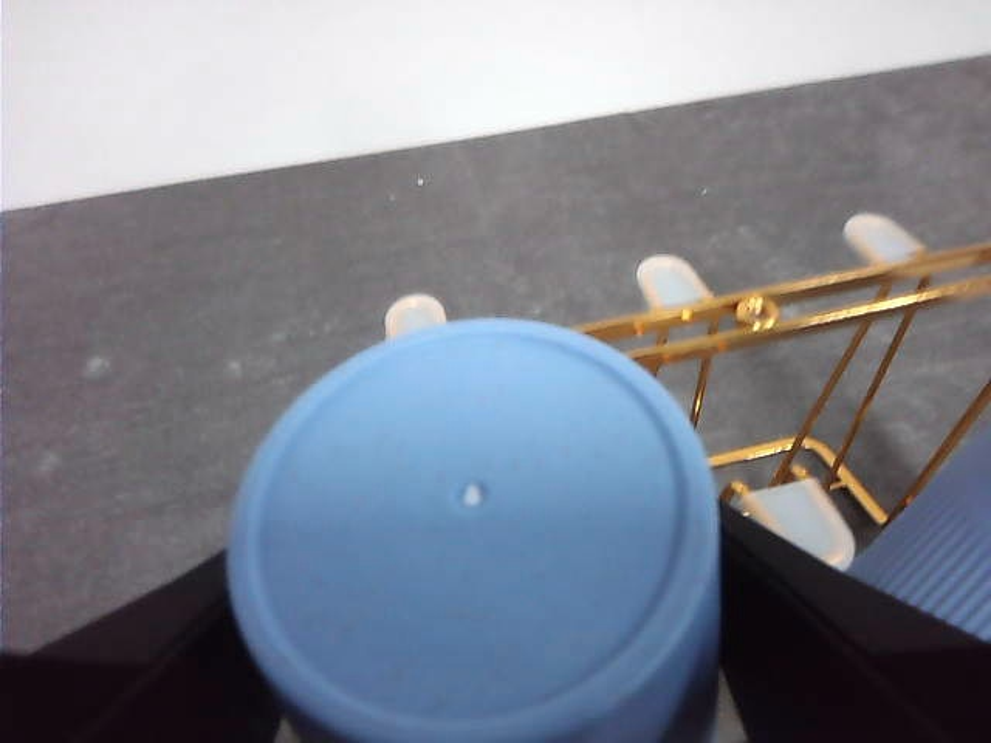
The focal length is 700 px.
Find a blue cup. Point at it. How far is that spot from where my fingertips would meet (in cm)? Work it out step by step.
Where the fingertips would meet: pixel (506, 514), depth ≈ 13.3 cm
Blue cup: pixel (473, 556), depth ≈ 8.1 cm
Ahead = object depth - fingertip depth = 8.1 - 13.3 = -5.2 cm
Right of the fingertips ≈ -0.4 cm
Down from the fingertips ≈ -0.6 cm
Total distance = sqrt(ahead^2 + right^2 + down^2) = sqrt((-5.2)^2 + (-0.4)^2 + (-0.6)^2) = 5.2 cm
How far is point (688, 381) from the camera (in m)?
0.411
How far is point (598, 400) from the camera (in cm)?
9.3
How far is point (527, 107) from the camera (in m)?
0.576
